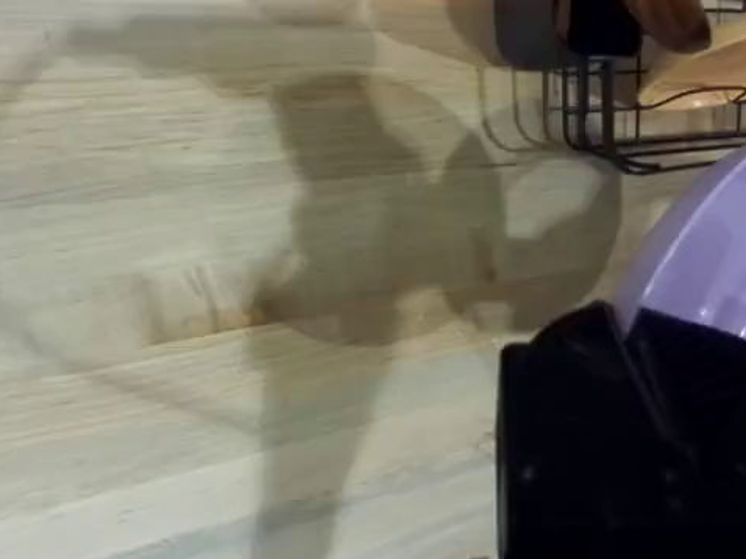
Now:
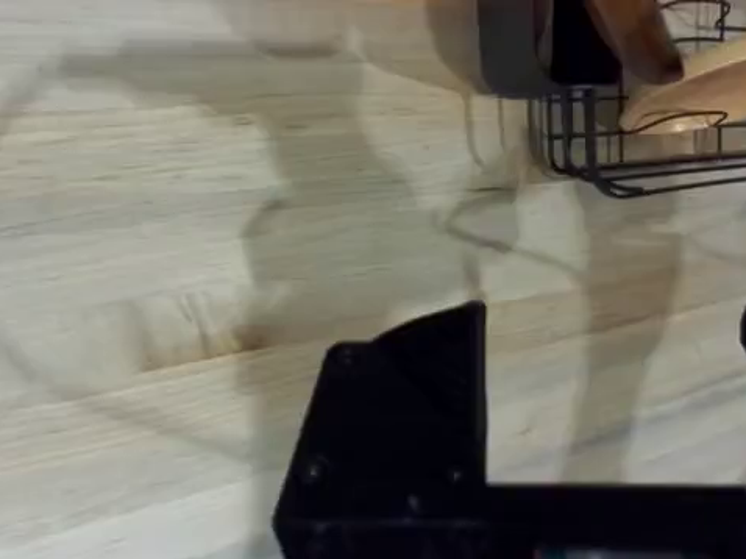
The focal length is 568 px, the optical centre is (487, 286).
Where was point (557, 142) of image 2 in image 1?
[572, 117]
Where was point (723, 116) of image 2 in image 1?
[743, 91]
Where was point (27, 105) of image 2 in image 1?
[34, 72]
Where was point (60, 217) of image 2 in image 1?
[68, 188]
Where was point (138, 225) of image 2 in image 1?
[147, 197]
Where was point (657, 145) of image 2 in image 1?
[674, 122]
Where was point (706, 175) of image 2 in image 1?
[725, 152]
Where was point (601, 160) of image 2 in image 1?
[617, 135]
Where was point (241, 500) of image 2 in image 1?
[251, 473]
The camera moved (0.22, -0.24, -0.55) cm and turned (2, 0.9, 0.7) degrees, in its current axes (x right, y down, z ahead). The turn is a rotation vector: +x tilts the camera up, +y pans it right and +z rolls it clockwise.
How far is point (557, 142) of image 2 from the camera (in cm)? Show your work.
Same point in image 1: (572, 117)
Lens distortion: small
With the camera's turn undone = (572, 117) rotated by (-2, -0.9, -0.7) degrees = (560, 138)
Parallax in y = 138 - 142 = -4 px, too small to triangulate
Estimated depth ≈ 47.0 cm
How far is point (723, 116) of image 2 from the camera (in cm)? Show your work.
Same point in image 1: (743, 91)
Lens distortion: small
With the camera's turn undone = (743, 91) rotated by (-2, -0.9, -0.7) degrees = (727, 111)
Parallax in y = 111 - 116 = -5 px, too small to triangulate
Estimated depth ≈ 50.4 cm
